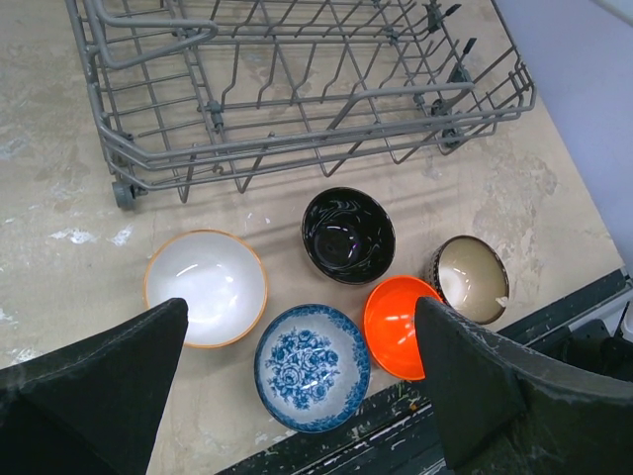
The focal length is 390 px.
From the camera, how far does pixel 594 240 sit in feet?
2.246

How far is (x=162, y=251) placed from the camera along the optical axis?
13.89 inches

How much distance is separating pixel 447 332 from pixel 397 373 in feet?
1.056

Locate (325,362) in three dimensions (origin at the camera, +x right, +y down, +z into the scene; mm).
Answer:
(5, 133, 419)

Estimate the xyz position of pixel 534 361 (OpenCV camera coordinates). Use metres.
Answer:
(0.046, 0.026, 0.083)

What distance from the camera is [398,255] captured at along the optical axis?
1.688 feet

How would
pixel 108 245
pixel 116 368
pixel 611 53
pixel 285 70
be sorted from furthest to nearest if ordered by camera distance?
pixel 611 53 → pixel 285 70 → pixel 108 245 → pixel 116 368

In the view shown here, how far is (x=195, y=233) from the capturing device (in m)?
0.368

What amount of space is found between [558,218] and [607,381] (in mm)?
701

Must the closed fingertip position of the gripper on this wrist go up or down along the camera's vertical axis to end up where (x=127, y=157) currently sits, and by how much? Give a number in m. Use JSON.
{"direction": "up", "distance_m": 0.085}

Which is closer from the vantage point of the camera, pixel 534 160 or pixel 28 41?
pixel 28 41

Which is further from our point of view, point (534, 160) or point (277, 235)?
point (534, 160)

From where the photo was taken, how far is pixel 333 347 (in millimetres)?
420

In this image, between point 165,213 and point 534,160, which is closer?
point 165,213

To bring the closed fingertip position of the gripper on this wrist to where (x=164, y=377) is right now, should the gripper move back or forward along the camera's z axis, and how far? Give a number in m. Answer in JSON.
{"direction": "back", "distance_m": 0.022}

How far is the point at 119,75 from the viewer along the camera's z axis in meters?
0.440

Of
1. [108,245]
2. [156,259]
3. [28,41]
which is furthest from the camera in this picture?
[28,41]

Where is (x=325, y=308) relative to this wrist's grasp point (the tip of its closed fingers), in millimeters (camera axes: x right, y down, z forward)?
(13, 43, 242)

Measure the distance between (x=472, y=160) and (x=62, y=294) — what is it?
586 millimetres

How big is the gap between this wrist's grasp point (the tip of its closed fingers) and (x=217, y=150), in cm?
18.7

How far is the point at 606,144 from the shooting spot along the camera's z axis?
71.2cm

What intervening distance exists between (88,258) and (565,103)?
0.864 meters

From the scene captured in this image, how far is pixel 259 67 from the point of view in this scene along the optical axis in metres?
0.516

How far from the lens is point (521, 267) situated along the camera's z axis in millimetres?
595

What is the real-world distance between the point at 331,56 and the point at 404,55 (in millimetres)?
138

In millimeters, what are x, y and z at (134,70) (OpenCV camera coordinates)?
(-221, -200, 449)

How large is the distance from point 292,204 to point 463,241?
22.5 centimetres
